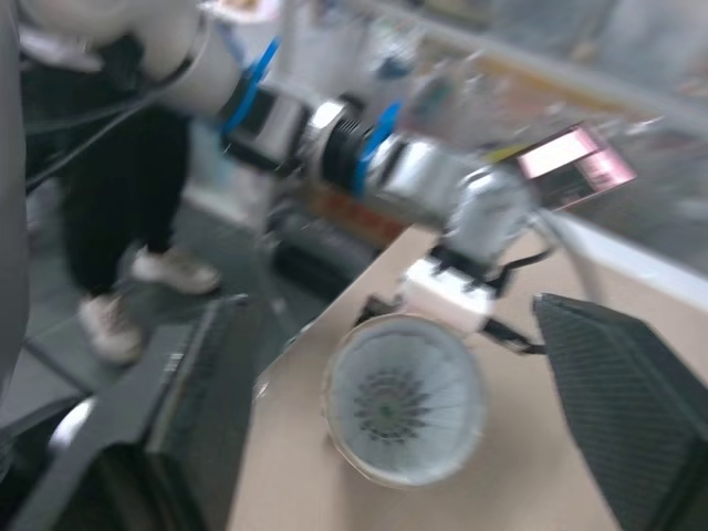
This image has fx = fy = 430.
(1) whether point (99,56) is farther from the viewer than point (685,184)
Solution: no
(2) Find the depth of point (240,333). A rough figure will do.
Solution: 9 cm
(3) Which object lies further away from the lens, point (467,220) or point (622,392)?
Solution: point (467,220)
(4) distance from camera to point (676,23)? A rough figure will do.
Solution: 89 cm
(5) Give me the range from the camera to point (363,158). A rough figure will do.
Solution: 32 cm
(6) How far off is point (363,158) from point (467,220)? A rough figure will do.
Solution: 9 cm
